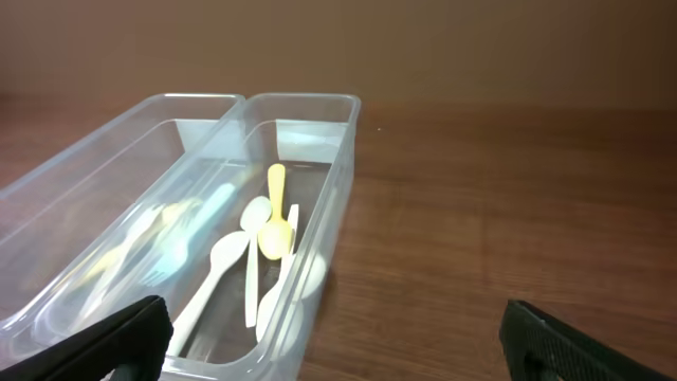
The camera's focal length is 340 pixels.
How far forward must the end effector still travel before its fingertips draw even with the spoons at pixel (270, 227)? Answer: around 8.7 inches
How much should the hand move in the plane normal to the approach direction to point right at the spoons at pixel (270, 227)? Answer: 2.6 inches to the left, then 4.1 inches down
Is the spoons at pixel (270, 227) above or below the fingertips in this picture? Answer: above
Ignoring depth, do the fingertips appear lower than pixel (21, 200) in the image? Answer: yes
